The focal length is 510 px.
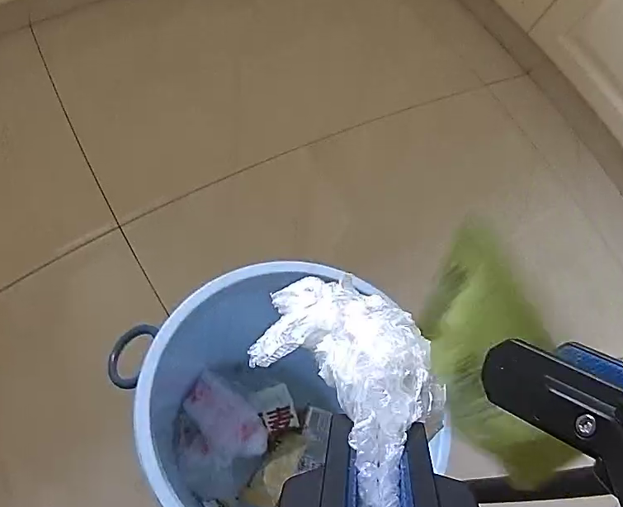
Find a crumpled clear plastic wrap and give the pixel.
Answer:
(372, 363)

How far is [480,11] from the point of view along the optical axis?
1.145 meters

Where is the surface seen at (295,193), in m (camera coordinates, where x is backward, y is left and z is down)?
(-0.781, 0.025, -0.091)

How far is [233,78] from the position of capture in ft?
2.785

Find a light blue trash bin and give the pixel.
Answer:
(158, 388)

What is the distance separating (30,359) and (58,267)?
0.130 meters

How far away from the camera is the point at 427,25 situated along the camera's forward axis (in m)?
1.050

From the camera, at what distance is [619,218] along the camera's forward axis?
95.9 cm

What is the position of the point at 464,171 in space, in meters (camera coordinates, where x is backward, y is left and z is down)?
(-0.884, -0.270, -0.150)

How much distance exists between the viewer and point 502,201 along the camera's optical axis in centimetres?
87.6

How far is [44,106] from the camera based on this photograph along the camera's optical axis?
2.428ft

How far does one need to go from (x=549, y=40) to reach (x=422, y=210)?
0.712 metres

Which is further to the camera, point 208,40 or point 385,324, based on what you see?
point 208,40

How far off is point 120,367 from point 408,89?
2.298ft

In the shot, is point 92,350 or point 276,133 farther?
point 276,133

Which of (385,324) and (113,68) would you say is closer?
(385,324)

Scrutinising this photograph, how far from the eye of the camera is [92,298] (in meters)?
0.637

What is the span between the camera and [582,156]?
1.011 m

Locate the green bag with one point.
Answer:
(479, 330)

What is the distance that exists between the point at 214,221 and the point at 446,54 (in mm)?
636
